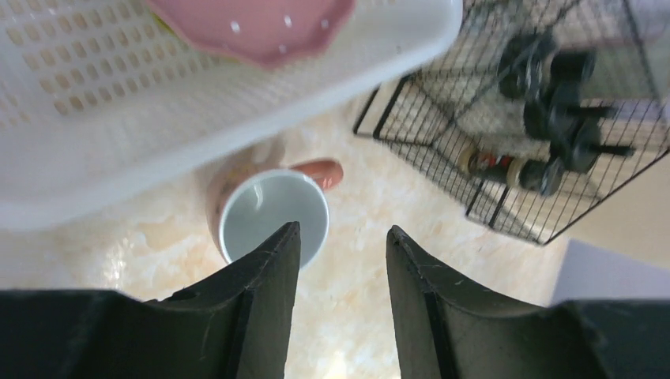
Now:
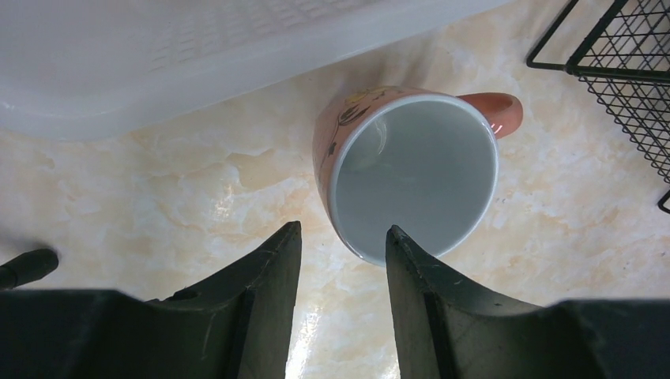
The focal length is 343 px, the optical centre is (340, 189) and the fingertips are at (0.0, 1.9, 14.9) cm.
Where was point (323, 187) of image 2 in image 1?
[215, 236]
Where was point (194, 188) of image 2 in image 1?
[106, 256]
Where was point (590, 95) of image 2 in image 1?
[394, 150]
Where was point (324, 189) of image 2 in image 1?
[215, 236]
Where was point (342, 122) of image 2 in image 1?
[222, 191]
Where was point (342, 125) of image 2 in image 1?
[222, 193]
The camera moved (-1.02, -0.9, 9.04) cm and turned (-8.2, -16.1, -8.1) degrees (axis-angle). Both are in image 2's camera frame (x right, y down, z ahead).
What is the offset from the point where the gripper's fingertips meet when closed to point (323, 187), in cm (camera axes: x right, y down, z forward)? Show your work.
Same point in image 1: (215, 236)
Lens distortion: small, but the shift is too small to rely on once the turn is undone
Depth by eye ≈ 14.5 cm
Right of the camera = (x - centre x) · depth / focal length = (323 - 340) · 14.5 / 343 = -0.7 cm
Down from the camera = (y - centre y) · depth / focal length = (187 - 189) · 14.5 / 343 = -0.1 cm
From the fingertips = (right, down, depth) - fingertips = (-0.7, -0.1, 14.5) - (0.0, 1.9, 14.9) = (-0.7, -2.0, -0.4) cm
Between the fingers? maybe
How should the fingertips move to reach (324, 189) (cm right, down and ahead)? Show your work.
Same point in image 1: (215, 236)
Lens distortion: small, but the shift is too small to rely on once the turn is undone
Depth by eye ≈ 14.5 cm
Right of the camera = (x - centre x) · depth / focal length = (324 - 340) · 14.5 / 343 = -0.7 cm
Down from the camera = (y - centre y) · depth / focal length = (189 - 189) · 14.5 / 343 = 0.0 cm
From the fingertips = (right, down, depth) - fingertips = (-0.7, 0.0, 14.5) - (0.0, 1.9, 14.9) = (-0.7, -1.9, -0.4) cm
Between the fingers? maybe
